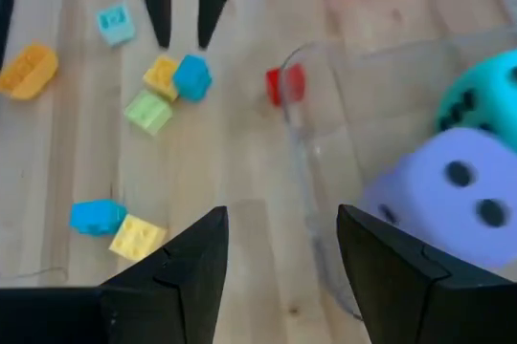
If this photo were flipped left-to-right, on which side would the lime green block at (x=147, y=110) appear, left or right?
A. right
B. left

A.

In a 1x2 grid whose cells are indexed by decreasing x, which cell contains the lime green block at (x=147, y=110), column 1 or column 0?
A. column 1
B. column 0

A.

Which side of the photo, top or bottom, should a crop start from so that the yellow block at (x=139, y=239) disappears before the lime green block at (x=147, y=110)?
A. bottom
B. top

A.

